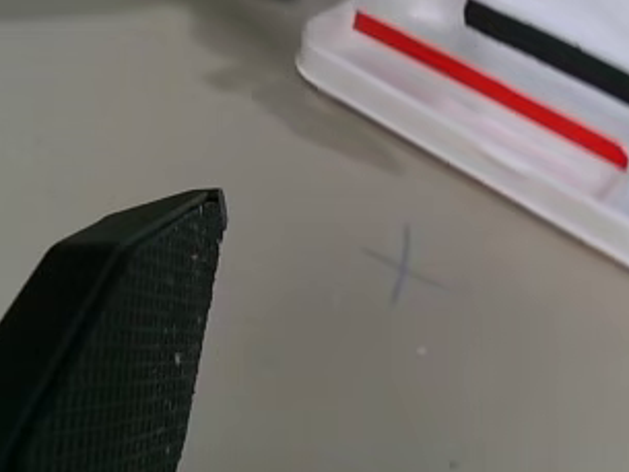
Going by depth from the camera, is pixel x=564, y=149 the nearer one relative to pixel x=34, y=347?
Nope
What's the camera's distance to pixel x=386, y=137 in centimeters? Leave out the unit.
30.3
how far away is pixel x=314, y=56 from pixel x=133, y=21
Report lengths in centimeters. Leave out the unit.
8.4
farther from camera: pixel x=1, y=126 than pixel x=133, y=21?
Nope
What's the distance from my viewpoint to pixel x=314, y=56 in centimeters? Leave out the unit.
30.6
